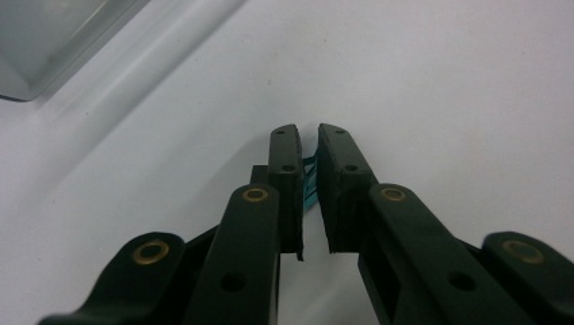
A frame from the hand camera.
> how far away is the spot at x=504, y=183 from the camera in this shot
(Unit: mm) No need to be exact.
112 mm.
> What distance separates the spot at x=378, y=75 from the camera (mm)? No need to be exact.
114 mm.
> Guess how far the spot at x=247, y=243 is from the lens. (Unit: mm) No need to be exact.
58 mm.
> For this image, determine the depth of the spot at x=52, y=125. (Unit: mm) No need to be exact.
116 mm.
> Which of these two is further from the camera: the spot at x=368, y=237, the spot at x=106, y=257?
The spot at x=106, y=257.
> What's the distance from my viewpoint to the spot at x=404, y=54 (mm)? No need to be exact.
114 mm.
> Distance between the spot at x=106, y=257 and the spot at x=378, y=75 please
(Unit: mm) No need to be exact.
128 mm.
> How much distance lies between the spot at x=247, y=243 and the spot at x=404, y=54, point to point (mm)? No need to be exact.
97 mm.
